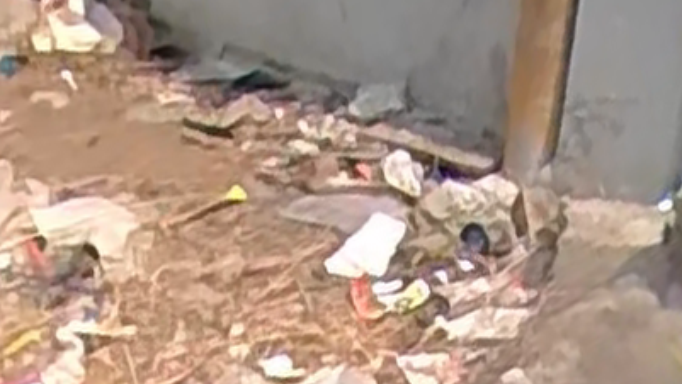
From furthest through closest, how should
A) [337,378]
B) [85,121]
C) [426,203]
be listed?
[85,121], [426,203], [337,378]

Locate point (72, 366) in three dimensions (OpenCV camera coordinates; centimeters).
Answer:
(-28.1, 18.2, 138.3)

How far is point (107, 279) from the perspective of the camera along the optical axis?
150.7 centimetres

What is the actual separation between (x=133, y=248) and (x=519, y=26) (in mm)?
593

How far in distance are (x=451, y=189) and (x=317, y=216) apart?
20.0 cm

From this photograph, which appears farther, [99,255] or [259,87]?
[259,87]

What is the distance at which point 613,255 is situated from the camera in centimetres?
150.8

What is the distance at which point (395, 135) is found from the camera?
6.154 ft

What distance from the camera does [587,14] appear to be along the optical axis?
1682 millimetres

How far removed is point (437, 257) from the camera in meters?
1.615

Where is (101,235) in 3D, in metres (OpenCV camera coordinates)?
(-0.287, 0.051, 1.569)

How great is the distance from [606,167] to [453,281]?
27.4 centimetres

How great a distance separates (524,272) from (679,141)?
0.899 feet

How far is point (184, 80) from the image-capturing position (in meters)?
2.173

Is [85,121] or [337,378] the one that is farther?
[85,121]

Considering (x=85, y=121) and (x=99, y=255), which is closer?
(x=99, y=255)

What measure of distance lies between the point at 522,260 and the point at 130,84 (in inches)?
30.67

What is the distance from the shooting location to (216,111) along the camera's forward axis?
2085mm

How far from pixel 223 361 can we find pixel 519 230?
1.501 ft

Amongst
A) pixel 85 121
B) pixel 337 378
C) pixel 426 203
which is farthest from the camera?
pixel 85 121

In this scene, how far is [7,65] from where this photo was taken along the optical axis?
6.697 ft

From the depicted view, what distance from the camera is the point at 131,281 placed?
1.510 metres

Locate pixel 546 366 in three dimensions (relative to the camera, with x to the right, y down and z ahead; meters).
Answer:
(0.200, 0.169, 1.246)
